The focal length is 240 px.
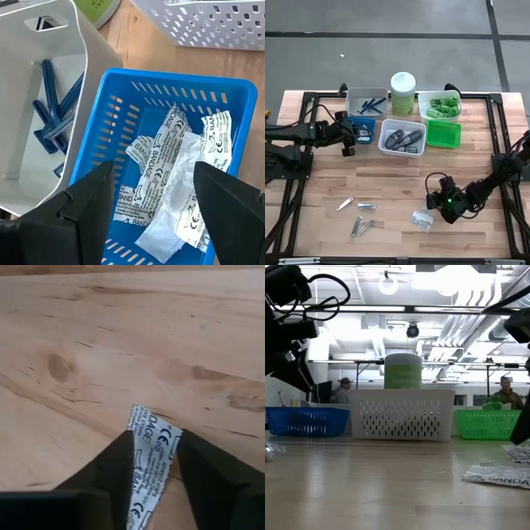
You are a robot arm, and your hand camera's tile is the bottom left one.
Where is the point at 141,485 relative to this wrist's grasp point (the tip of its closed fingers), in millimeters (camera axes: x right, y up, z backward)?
(-9, -23, -2)

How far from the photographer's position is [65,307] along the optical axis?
0.488ft

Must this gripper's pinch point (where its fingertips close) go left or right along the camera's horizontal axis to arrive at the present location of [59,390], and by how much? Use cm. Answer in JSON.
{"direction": "left", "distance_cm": 5.7}

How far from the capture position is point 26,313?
174 millimetres

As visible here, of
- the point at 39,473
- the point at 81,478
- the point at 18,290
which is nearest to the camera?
the point at 81,478

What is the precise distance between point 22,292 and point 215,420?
0.17m

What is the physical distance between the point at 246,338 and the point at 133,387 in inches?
2.12

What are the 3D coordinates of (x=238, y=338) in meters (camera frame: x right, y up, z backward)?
(0.040, 0.023, -0.089)

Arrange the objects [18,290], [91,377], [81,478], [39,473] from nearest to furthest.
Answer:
[81,478]
[91,377]
[39,473]
[18,290]

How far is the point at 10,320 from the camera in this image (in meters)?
0.19

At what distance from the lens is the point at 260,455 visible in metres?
0.08

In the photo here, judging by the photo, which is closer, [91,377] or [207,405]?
[207,405]

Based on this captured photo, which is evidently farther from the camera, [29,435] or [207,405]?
[29,435]

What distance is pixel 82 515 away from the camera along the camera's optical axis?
0.116 feet

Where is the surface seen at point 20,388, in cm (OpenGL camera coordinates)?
(-8.0, 0.6, -17.3)

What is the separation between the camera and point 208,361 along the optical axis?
0.10 metres

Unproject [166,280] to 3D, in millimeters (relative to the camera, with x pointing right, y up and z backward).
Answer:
(16, 54, -109)

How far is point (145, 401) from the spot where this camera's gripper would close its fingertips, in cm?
1.8

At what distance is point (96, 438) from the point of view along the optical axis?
12.8 cm

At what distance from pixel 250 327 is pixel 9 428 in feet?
0.56

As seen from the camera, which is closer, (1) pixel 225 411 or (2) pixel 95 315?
(1) pixel 225 411

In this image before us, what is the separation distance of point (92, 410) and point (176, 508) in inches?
2.55

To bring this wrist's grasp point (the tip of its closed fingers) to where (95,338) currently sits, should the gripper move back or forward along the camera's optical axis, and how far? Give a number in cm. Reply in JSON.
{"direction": "forward", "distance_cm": 2.3}

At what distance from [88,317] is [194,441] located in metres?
0.09

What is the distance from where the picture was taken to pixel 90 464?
7.2 centimetres

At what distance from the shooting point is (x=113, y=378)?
12.4 centimetres
